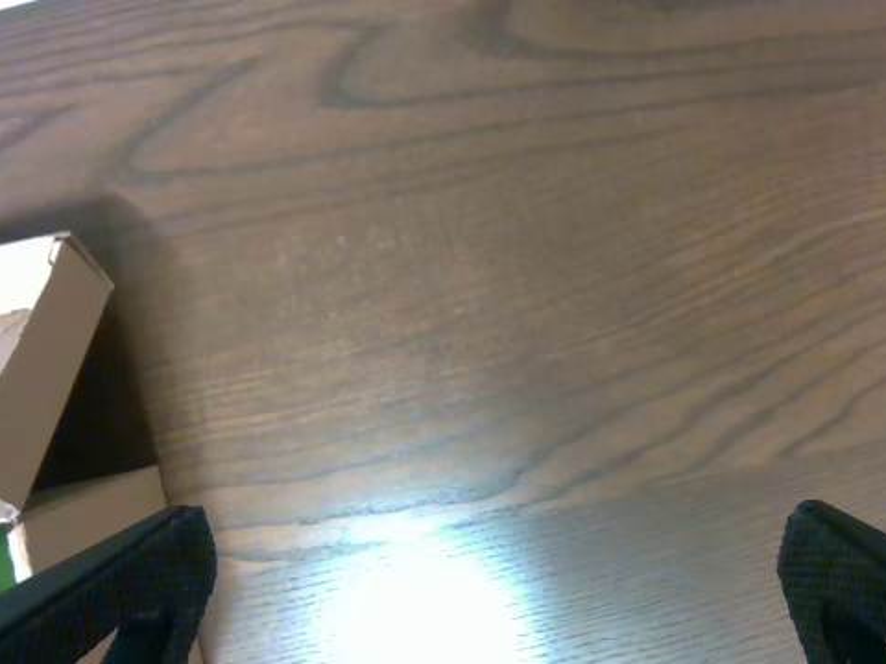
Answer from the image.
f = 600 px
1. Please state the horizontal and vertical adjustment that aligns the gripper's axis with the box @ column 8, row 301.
260mm left; 46mm down
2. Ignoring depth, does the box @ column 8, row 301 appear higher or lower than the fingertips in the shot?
higher
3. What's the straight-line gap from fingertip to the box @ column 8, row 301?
343mm
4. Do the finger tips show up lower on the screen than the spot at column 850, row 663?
no
